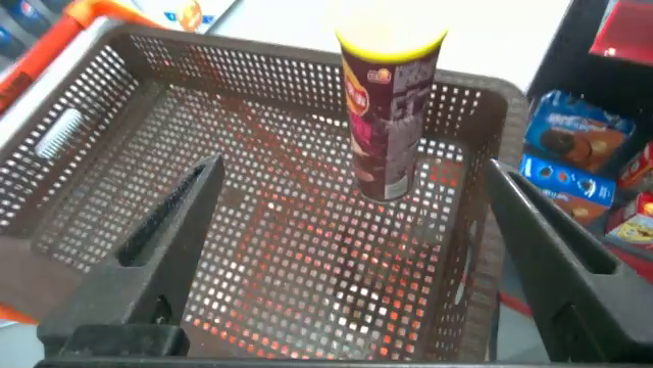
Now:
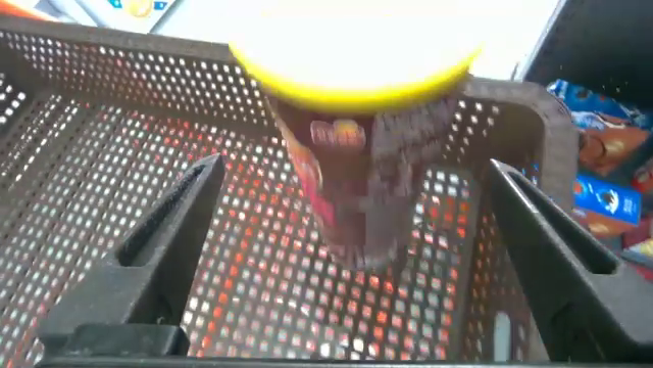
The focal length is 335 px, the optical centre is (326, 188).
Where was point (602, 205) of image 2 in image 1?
[582, 191]
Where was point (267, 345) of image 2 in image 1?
[314, 251]
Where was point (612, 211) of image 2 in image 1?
[589, 195]
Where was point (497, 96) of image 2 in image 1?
[479, 84]
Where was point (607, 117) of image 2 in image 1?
[592, 120]
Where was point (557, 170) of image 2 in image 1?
[512, 130]
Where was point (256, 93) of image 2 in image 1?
[313, 82]
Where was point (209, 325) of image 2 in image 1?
[274, 237]
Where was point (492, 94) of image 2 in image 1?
[475, 83]
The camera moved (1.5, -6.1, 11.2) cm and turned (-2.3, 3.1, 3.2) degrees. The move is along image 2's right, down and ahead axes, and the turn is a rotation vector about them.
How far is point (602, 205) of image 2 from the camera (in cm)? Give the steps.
Match in image 1: (582, 191)
Lens distortion: small
Without the rotation = (582, 191) rotated by (2.3, -3.1, -3.2) degrees = (554, 164)
Parallax in x = 554 - 602 = -48 px
Pixels from centre = 554 - 326 = 228 px
Depth = (focal length * move right - pixels from centre * move ahead) / parallax = (335 * 1.5 - 228 * 11.2) / (-48) = (502.5 - 2553.6) / (-48) = -2051.1 / (-48) = 42.7 cm
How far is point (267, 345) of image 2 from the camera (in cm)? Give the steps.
Match in image 1: (314, 251)
Lens distortion: small
Without the rotation = (314, 251) rotated by (2.3, -3.1, -3.2) degrees = (299, 238)
Parallax in y = 238 - 345 = -107 px
Pixels from centre = 238 - 188 = 50 px
Depth = (focal length * move down - pixels from centre * move ahead) / parallax = (335 * (-6.1) - 50 * 11.2) / (-107) = (-2043.5 - 560) / (-107) = -2603.5 / (-107) = 24.3 cm
